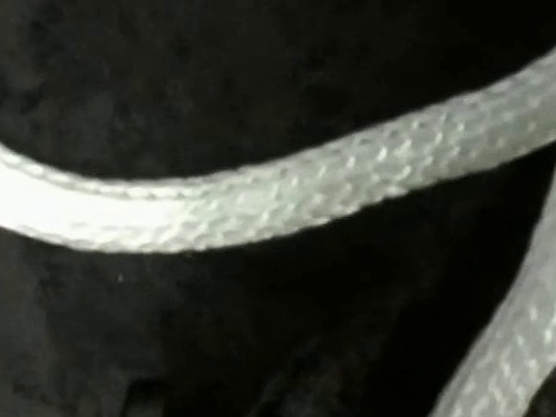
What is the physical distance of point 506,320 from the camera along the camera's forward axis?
0.167 metres

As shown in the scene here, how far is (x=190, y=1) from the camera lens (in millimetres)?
166

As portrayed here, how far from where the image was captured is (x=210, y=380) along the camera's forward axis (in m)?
0.189

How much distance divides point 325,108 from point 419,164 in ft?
0.068

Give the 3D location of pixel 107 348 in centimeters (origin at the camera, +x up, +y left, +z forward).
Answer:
(-3.0, 3.6, 18.6)

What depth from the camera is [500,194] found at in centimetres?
17.8

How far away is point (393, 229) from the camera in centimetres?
17.9

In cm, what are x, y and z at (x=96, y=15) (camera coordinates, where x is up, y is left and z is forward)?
(3.5, 3.3, 16.7)

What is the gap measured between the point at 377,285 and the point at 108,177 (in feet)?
0.190

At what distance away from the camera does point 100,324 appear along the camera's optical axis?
0.185 meters

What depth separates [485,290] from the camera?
0.603 ft

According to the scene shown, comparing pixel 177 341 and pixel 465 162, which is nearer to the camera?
pixel 465 162

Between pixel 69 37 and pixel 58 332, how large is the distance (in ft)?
0.198

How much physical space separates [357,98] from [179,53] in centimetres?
3.4

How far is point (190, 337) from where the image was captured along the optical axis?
0.186 m

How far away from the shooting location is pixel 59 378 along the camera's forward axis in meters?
0.188

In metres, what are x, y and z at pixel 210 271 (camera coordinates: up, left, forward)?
(-0.013, 0.014, 0.181)

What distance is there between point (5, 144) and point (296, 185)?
0.186ft

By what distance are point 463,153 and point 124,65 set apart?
6.4cm

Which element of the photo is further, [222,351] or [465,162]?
[222,351]
